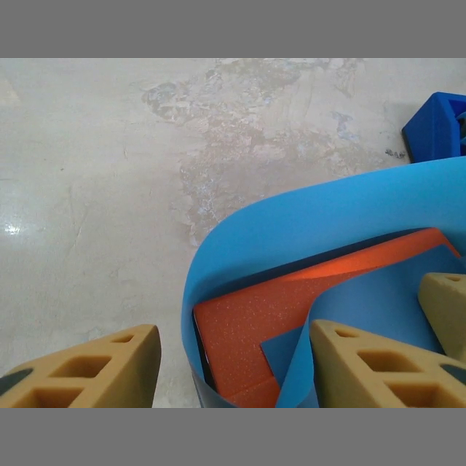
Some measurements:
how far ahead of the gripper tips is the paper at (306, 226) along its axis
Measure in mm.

51

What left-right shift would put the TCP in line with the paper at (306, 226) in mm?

right by 35

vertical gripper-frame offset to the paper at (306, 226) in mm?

up by 16

